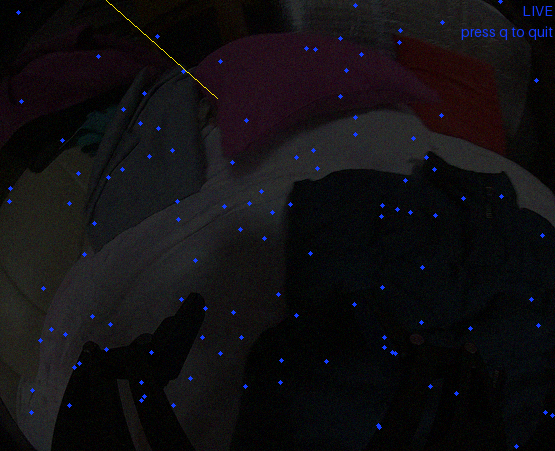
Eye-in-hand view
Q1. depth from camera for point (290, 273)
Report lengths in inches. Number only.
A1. 6.4

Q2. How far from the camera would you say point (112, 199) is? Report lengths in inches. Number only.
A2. 11.1

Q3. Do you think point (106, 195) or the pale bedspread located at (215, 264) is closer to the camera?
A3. pale bedspread located at (215, 264)

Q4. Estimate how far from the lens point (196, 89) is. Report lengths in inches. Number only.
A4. 12.8

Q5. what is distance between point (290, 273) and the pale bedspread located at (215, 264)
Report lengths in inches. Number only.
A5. 3.6

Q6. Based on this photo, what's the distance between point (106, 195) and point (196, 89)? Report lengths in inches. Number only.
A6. 10.3

